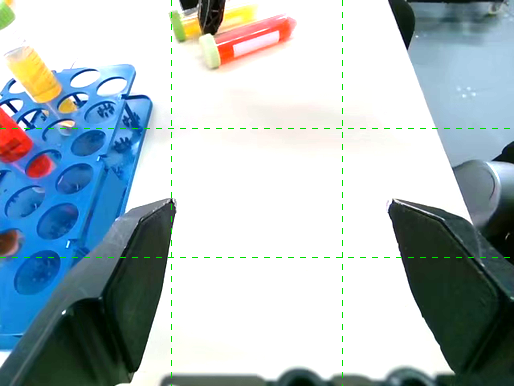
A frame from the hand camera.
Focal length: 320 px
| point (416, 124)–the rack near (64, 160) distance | 293 millimeters |
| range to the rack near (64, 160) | 234 millimeters |
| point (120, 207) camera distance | 247 millimeters |
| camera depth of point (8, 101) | 290 millimeters |
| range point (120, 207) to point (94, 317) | 204 millimeters |
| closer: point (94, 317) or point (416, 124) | point (94, 317) |
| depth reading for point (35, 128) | 263 millimeters |
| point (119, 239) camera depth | 70 millimeters |
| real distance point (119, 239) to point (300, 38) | 367 millimeters |
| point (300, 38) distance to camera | 370 millimeters |
